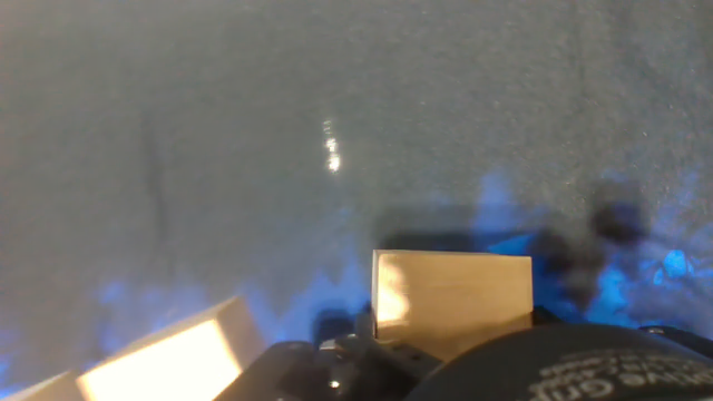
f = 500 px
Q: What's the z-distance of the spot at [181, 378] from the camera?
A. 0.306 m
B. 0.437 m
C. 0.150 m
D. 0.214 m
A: D.
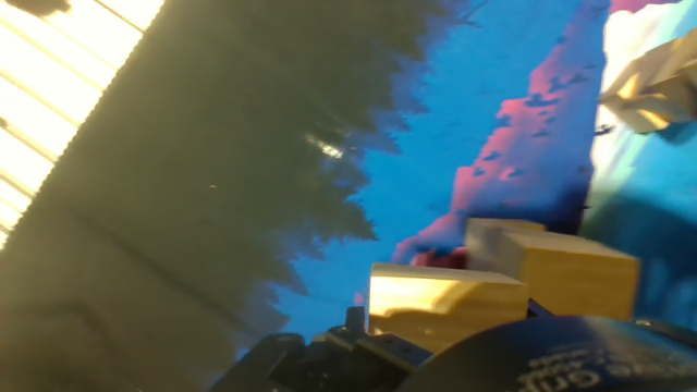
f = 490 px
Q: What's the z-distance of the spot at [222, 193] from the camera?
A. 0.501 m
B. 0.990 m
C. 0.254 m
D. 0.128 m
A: A.
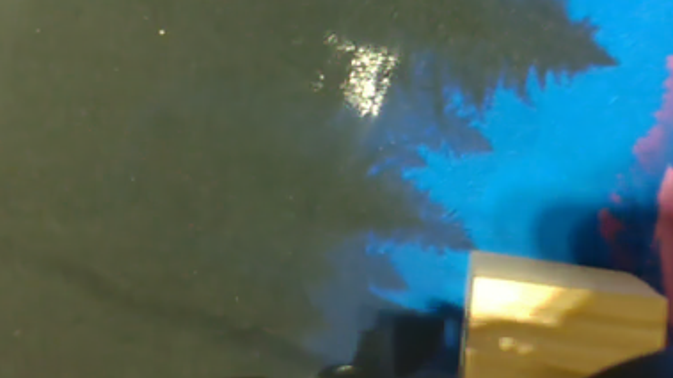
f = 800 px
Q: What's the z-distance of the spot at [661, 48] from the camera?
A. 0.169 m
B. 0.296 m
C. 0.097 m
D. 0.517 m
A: B.
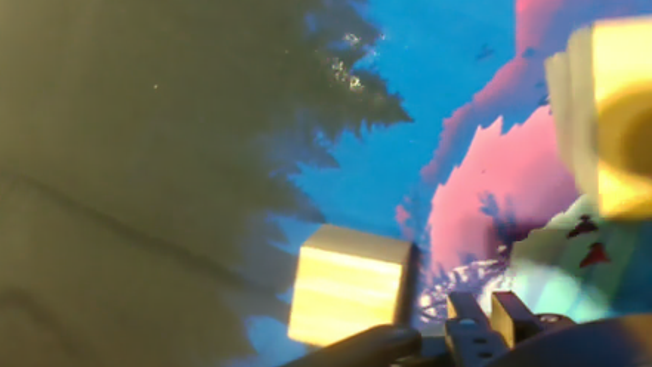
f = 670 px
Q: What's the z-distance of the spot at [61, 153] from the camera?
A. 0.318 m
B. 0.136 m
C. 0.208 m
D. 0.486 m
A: D.
